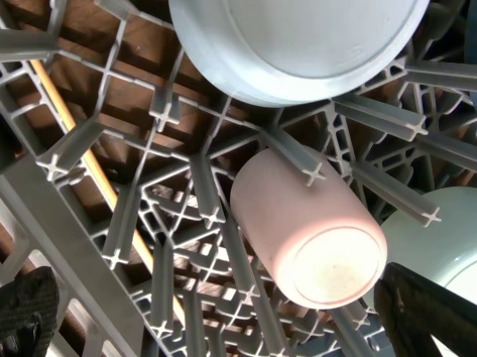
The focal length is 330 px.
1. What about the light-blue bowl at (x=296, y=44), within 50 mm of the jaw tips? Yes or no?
no
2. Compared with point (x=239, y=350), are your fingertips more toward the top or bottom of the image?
top
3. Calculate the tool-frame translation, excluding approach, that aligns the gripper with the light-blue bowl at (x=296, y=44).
right: 34 mm and up: 64 mm
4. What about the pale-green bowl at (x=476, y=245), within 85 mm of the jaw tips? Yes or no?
no
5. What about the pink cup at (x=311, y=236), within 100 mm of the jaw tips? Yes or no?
yes
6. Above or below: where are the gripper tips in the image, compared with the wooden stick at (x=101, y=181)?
below
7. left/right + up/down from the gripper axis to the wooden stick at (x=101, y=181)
left: 76 mm and down: 26 mm
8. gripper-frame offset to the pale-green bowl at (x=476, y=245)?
right: 150 mm, down: 42 mm and forward: 80 mm
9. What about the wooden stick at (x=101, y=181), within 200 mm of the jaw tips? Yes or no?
yes
